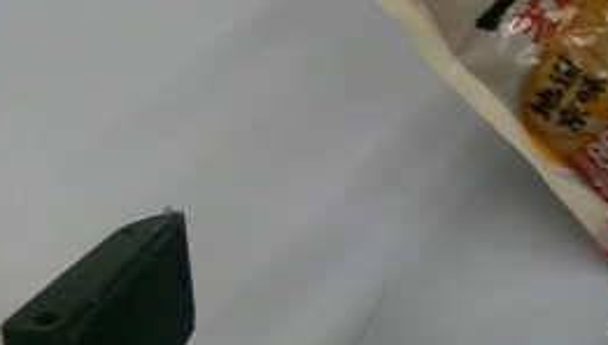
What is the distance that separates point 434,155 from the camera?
7.00 inches

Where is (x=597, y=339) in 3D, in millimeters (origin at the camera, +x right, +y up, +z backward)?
(83, -47, -133)

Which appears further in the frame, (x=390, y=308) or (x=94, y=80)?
(x=94, y=80)

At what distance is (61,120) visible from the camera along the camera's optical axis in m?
0.21

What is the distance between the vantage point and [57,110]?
0.716 feet

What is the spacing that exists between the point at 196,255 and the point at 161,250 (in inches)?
3.51

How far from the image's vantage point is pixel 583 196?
0.14 m

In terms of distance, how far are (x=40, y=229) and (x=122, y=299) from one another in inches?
5.18

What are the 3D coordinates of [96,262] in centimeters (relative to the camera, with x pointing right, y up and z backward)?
(-3.0, -1.3, -7.6)

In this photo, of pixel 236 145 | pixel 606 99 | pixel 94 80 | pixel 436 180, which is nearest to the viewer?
pixel 606 99

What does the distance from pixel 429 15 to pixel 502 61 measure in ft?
0.07

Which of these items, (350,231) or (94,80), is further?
(94,80)

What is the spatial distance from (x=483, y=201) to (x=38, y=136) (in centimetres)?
17.3

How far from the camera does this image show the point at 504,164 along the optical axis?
0.17 meters

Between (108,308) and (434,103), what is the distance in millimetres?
151

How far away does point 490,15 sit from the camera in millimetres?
126

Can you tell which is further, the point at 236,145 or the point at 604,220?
the point at 236,145

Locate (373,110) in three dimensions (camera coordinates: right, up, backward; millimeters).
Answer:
(27, 23, -194)

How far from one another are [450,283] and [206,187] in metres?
0.09

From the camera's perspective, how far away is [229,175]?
18.6cm

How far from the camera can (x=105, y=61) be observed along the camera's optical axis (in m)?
0.23

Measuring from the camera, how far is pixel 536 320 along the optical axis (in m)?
0.14

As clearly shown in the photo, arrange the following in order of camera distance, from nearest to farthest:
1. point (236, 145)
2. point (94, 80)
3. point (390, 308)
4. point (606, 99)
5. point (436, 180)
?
point (606, 99) < point (390, 308) < point (436, 180) < point (236, 145) < point (94, 80)
